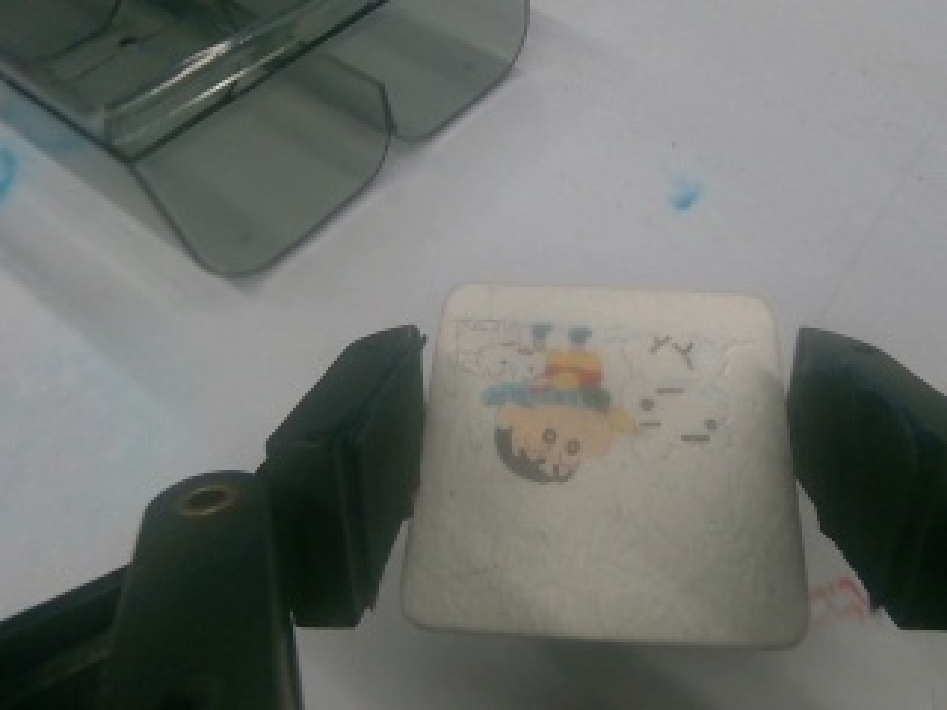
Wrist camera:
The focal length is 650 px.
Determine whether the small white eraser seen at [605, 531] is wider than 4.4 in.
no
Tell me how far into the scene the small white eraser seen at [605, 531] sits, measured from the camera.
8.5 cm
